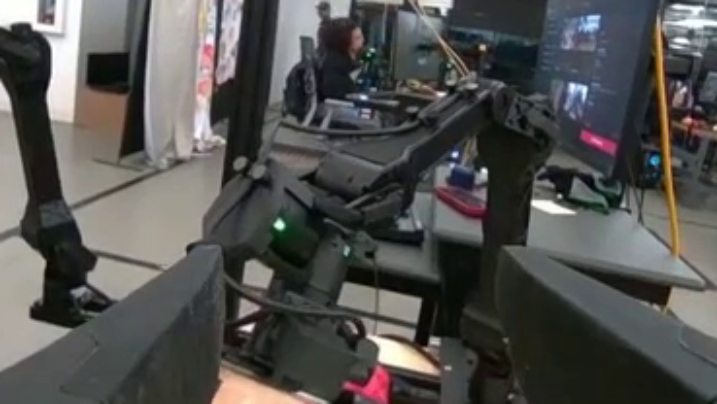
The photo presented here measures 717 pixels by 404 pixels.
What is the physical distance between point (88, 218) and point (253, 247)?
342.9 centimetres

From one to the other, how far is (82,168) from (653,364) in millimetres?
4882

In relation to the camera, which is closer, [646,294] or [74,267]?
[74,267]

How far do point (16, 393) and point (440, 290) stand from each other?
1111 mm

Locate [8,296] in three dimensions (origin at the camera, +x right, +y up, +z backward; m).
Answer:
(-1.473, -0.398, -2.558)

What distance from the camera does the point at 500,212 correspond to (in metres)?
0.740

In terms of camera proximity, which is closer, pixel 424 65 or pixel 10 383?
pixel 10 383

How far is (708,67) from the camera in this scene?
548.3 cm

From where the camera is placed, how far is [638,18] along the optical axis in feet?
3.296

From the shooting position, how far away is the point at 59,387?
0.199ft

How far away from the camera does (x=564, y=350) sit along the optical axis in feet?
0.285

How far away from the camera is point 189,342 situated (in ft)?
0.275

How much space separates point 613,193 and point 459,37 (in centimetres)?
412.7

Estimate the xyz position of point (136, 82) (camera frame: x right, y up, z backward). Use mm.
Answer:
(-1819, 979, -4979)

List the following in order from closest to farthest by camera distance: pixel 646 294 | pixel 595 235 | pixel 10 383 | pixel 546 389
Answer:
pixel 10 383, pixel 546 389, pixel 646 294, pixel 595 235

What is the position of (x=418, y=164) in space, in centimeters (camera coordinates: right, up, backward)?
(5.2, 3.4, -55.8)

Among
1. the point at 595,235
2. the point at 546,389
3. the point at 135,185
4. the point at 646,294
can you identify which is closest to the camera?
the point at 546,389

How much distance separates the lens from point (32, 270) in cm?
280.8

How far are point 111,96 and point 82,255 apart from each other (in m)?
4.942

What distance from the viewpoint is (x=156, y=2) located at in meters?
4.772

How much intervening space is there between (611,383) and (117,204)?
160.82 inches

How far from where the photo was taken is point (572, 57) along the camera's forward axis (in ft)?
4.235

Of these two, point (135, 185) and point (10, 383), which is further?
point (135, 185)
